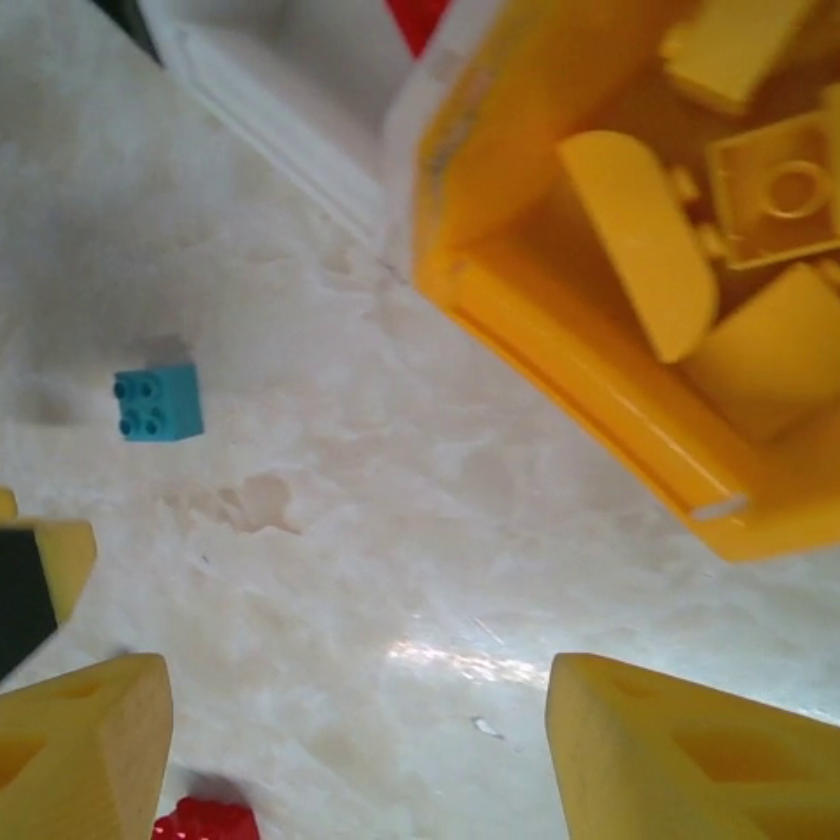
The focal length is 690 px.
**If the red lego seen at <193, 814> were moved across to the opposite side of the gripper, which way would it go in the image, right or left?**
right

**A puck slides from the red lego seen at <193, 814> horizontally toward the right border of the image. Will it go over the image's central vertical line?**
yes

